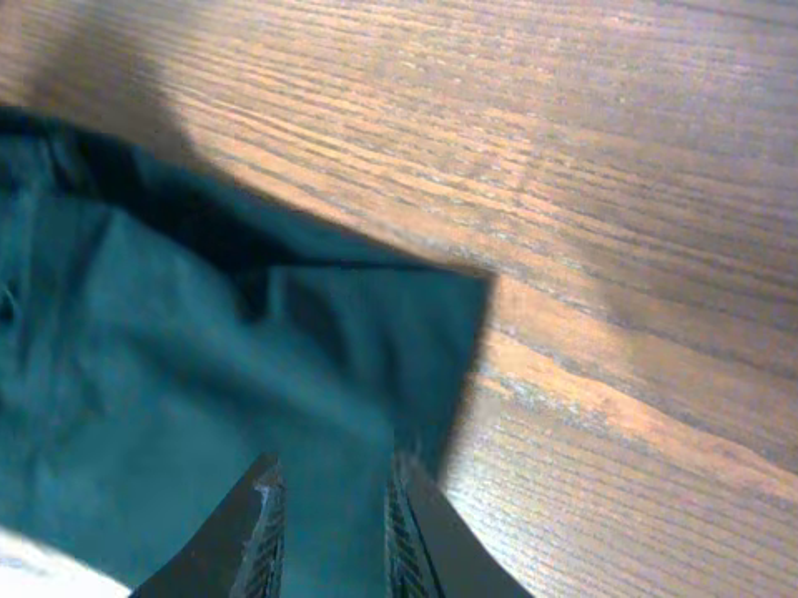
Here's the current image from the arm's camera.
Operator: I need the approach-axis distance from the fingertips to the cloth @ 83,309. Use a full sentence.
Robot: To be level with the cloth @ 83,309, the gripper must still advance 19.5 centimetres.
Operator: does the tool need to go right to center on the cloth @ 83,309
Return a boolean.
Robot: False
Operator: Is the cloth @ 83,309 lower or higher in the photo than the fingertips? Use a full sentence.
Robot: In the photo, the cloth @ 83,309 appears higher than the fingertips.
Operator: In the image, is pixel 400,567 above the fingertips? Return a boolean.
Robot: False.
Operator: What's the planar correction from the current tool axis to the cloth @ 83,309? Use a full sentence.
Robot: To center the cloth @ 83,309 on the tool axis, the gripper moves 14.1 centimetres to the left and 5.9 centimetres down.
